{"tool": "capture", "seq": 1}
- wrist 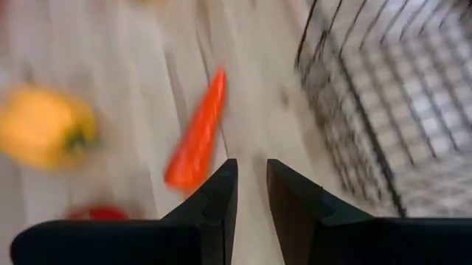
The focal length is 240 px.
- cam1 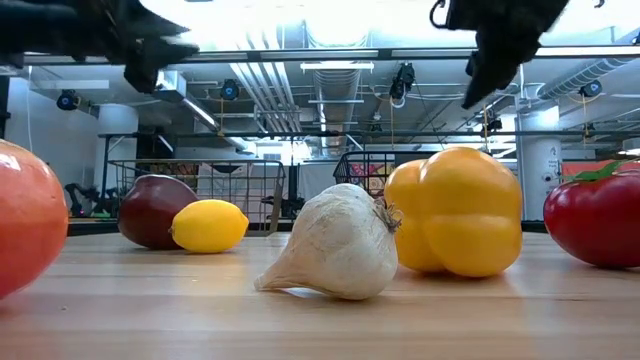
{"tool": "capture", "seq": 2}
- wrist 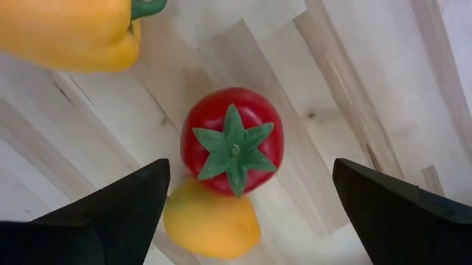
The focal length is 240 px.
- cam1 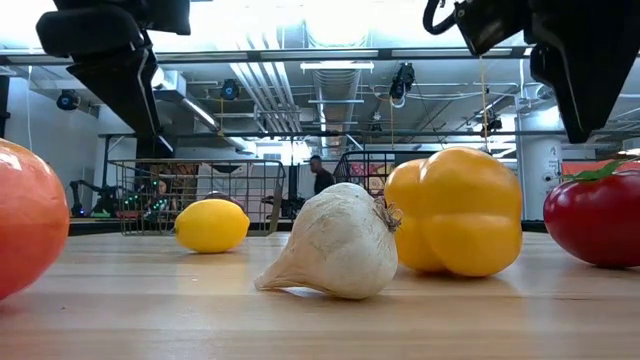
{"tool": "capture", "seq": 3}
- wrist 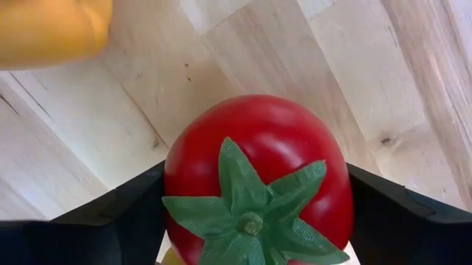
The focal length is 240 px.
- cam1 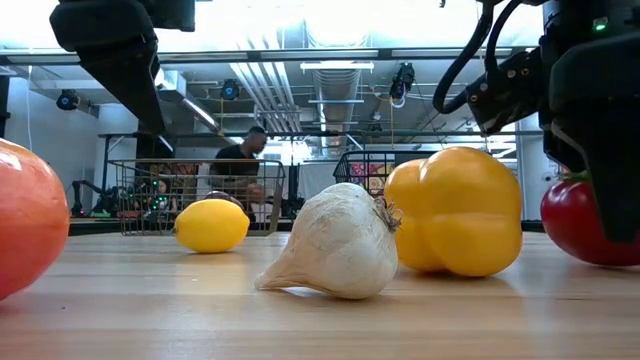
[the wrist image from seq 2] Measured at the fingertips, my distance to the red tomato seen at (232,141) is 37 millimetres.
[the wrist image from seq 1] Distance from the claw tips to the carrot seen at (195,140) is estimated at 140 millimetres.
